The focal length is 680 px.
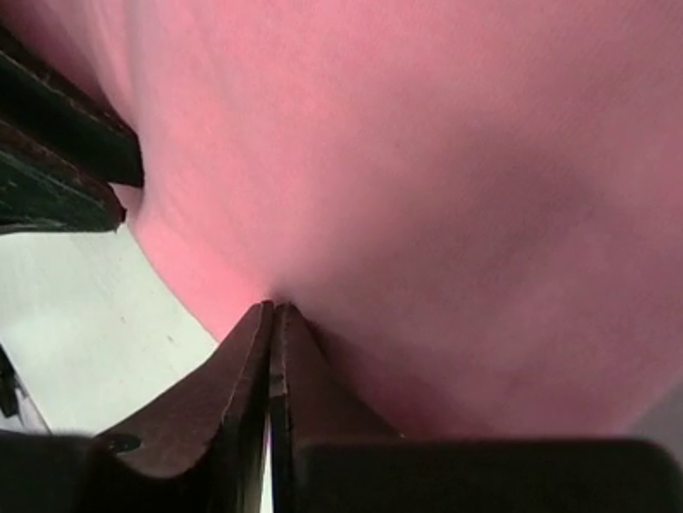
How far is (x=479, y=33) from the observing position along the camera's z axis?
90 mm

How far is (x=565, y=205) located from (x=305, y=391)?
44mm

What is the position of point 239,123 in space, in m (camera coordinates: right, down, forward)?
(-0.021, -0.027, 0.138)

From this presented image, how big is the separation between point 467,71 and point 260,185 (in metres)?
0.059

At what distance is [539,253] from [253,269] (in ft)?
0.243

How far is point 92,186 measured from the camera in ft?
0.546

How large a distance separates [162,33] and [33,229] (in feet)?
0.218

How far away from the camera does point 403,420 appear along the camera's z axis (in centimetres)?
13.1

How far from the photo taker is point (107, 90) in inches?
7.08

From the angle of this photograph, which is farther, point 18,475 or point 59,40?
point 59,40

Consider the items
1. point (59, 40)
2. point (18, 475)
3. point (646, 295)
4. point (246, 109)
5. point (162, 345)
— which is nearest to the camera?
point (18, 475)

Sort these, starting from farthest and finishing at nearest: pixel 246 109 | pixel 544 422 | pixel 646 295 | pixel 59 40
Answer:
1. pixel 59 40
2. pixel 246 109
3. pixel 544 422
4. pixel 646 295

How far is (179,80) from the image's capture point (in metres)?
0.148

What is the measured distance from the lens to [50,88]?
0.540 feet

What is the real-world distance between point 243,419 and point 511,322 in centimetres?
4.4

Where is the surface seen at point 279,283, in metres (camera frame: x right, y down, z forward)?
(-0.014, 0.006, 0.147)

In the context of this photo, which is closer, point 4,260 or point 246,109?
point 246,109

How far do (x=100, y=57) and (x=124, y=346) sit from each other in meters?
0.112

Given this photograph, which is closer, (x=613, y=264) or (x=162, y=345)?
(x=613, y=264)

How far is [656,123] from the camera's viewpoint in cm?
7.8

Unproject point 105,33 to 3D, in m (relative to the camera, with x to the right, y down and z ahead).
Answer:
(-0.061, -0.058, 0.170)

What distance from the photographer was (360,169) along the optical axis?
0.382 feet

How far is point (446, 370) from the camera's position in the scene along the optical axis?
11.9cm
